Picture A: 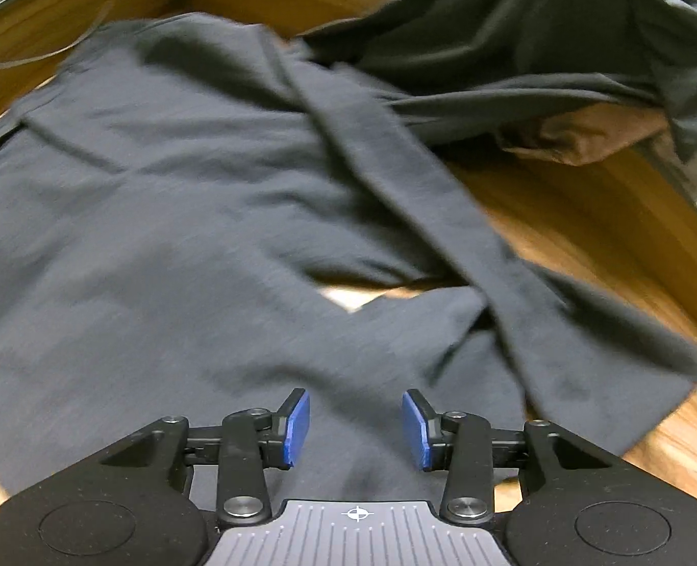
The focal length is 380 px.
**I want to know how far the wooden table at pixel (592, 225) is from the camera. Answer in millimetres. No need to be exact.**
From the lens, the wooden table at pixel (592, 225) is about 445 millimetres away.

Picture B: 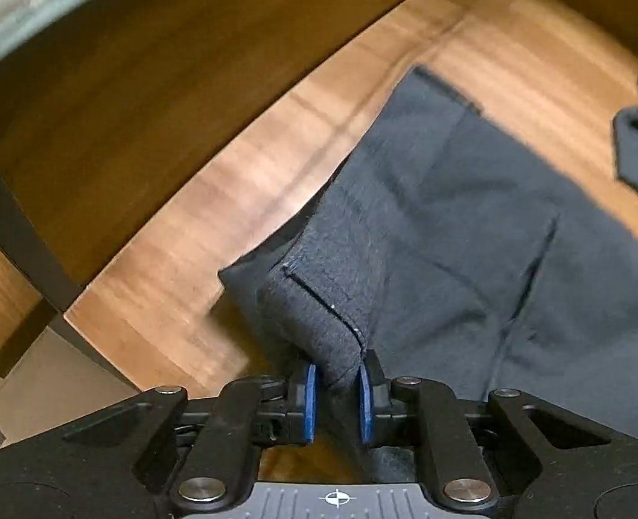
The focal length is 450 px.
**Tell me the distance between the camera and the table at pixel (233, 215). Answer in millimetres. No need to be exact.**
The range from the camera to the table at pixel (233, 215) is 229 millimetres.

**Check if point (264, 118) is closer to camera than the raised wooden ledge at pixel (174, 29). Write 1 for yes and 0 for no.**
0

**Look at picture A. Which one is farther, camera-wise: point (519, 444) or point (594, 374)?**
As for point (519, 444) and point (594, 374), the farther away is point (594, 374).

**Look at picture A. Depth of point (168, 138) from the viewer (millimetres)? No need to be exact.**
Relative to the camera, point (168, 138) sits at a depth of 275 millimetres.

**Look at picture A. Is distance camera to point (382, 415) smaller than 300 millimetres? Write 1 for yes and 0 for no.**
1

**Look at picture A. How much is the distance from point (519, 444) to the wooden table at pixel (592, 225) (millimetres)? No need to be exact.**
In the real scene, point (519, 444) and the wooden table at pixel (592, 225) are separated by 480 millimetres, point to point.

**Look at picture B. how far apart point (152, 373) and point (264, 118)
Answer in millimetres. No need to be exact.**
The estimated distance from point (264, 118) to point (152, 373) is 156 millimetres.

